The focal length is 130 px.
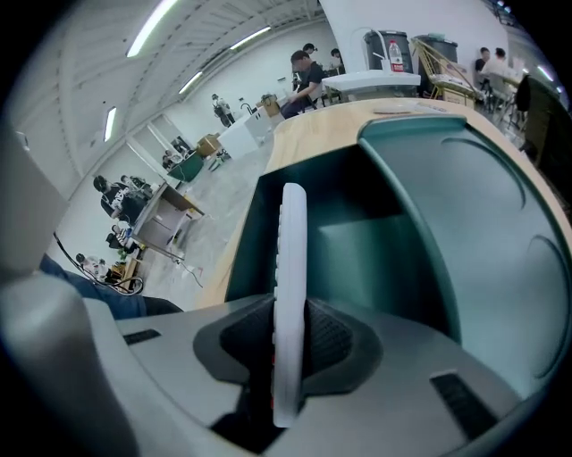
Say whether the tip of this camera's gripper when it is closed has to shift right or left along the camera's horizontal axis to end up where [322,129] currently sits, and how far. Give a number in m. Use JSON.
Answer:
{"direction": "right", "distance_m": 0.090}

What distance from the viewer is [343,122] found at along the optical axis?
0.896 ft

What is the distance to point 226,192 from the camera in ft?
6.599

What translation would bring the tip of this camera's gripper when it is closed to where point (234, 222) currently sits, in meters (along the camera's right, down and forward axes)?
(-0.633, -0.127, 1.433)

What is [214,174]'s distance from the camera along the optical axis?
8.838ft

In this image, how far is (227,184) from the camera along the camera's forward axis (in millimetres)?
2143

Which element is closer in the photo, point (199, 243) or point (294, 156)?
point (294, 156)

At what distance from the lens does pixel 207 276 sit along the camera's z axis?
1.292 m

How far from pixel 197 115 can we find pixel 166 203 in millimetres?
4387

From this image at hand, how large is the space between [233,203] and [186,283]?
119.7cm

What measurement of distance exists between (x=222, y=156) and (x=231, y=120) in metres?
1.890

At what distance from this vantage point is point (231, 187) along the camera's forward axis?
79.34 inches

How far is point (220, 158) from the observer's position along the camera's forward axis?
2.788 m

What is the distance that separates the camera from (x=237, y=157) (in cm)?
262.8

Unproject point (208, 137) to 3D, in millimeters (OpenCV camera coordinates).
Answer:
(-2748, -3171, 3735)

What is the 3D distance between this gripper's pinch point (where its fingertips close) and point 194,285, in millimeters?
1716

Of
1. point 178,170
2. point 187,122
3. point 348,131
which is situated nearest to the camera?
point 348,131

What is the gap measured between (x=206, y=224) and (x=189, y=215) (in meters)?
0.552

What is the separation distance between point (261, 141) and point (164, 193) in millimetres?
2020

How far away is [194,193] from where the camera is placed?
8.752ft

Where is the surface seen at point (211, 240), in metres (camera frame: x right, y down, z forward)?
(-0.965, 0.146, 1.557)

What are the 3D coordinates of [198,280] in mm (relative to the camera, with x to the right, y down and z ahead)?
(-1014, 587, 1314)

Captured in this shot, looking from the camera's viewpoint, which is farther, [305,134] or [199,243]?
[199,243]

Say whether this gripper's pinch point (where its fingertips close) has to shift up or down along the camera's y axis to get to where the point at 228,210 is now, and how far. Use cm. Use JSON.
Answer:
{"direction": "up", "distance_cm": 30.6}

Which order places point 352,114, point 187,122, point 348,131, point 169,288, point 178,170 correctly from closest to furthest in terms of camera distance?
point 348,131, point 352,114, point 169,288, point 178,170, point 187,122

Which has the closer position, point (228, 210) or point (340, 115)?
point (340, 115)

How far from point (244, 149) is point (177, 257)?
2.305 meters
